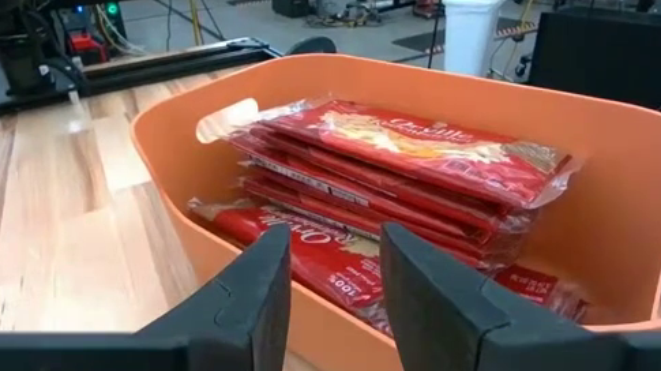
Operator: How far should the hand move laterally to line up with the orange basket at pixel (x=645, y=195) in metres? No need to be exact. Positive means right.
Robot: 0.17
Operator: How far must the end effector move forward until its tips are level with the orange basket in metres? No need to be exact.
Robot: 0.11
